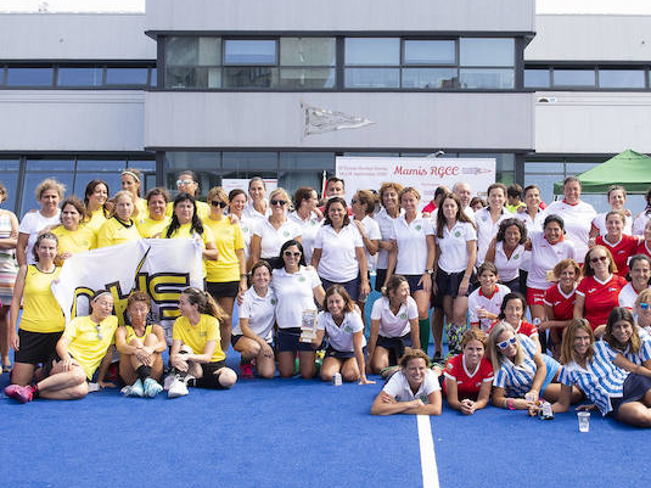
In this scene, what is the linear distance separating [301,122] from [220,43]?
124 inches

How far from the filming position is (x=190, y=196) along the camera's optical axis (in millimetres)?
8992

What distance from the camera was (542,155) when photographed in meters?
25.3

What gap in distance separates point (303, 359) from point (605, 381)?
3169mm

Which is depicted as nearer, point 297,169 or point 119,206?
point 119,206

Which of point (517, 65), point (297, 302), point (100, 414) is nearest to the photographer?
point (100, 414)

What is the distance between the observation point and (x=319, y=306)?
9015mm

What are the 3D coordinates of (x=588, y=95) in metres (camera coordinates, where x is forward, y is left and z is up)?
(25.46, -7.84, 4.43)

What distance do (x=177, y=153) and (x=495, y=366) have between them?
1741cm

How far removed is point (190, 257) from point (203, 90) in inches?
591

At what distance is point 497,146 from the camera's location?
22446 mm

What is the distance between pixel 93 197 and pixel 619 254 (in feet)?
17.8

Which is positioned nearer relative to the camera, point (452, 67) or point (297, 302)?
point (297, 302)

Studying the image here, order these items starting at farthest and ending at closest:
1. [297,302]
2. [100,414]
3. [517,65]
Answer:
[517,65] > [297,302] > [100,414]

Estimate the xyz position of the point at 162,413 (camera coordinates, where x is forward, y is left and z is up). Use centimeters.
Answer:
(742, 134, -140)

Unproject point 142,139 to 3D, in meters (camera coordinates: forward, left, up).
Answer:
(25.47, 5.17, 3.01)

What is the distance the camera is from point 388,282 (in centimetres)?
872

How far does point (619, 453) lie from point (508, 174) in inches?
676

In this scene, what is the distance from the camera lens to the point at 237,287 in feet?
30.7

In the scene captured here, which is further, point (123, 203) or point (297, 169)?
point (297, 169)

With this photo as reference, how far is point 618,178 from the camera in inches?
773

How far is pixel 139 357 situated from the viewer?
324 inches

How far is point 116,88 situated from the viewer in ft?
85.1
